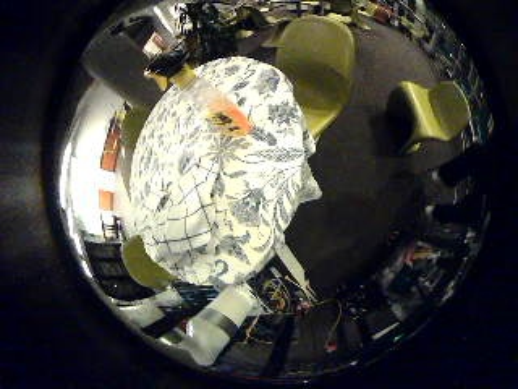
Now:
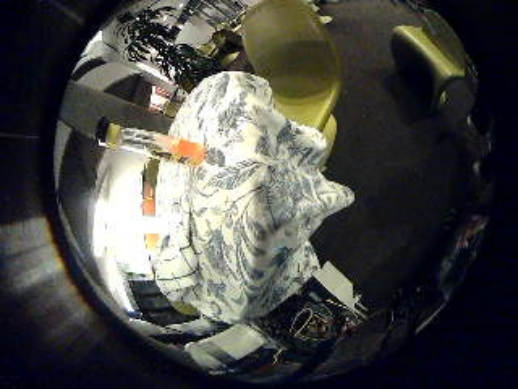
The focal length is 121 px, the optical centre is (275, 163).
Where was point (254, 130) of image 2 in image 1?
[300, 130]
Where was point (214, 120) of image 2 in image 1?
[262, 107]
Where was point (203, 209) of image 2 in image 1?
[240, 172]
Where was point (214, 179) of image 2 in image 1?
[262, 152]
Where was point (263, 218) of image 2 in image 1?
[300, 182]
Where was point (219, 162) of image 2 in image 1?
[269, 142]
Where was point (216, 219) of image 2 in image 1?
[257, 180]
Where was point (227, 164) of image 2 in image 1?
[279, 145]
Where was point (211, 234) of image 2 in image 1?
[248, 191]
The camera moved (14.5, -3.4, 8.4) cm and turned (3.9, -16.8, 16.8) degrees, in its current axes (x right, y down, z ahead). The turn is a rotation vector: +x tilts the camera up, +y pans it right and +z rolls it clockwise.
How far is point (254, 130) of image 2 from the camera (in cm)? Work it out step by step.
In image 1: (300, 130)
Lens distortion: small
Without the rotation = (300, 130) rotated by (-3.9, 16.8, -16.8) degrees = (328, 124)
Shift in x = 328 − 254 = 74 px
Pixels from centre = 328 − 275 = 53 px
Depth = (focal length × move right − pixels from centre × move ahead) / shift = (121 × 14.5 − 53 × 8.4) / 74 = (1754.5 − 445.2) / 74 = 1309.3 / 74 = 17.7 cm
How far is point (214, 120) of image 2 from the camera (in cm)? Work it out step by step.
In image 1: (262, 107)
Lens distortion: too large to triangulate
Depth by eye ≈ 22.8 cm
